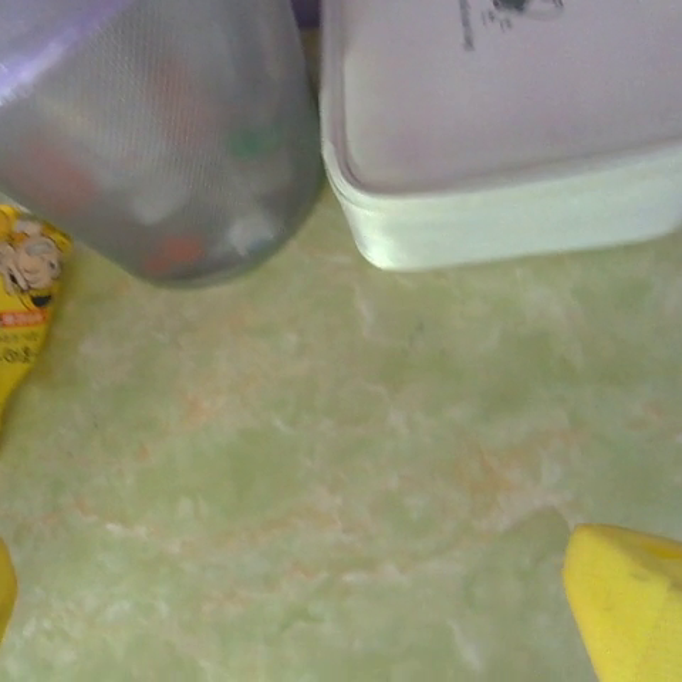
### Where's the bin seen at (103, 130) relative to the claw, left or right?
For the bin seen at (103, 130), it's left.

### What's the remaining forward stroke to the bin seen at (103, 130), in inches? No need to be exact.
It's 8 inches.

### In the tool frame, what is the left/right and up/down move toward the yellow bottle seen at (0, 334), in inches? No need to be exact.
Shift 8 inches to the left and 4 inches down.

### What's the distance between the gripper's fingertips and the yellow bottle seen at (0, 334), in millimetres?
Roughly 395 millimetres.

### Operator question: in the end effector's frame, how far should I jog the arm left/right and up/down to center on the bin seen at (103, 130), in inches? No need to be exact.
The alignment correction needed for the bin seen at (103, 130) in the end effector's frame is 3 inches to the left and 2 inches up.

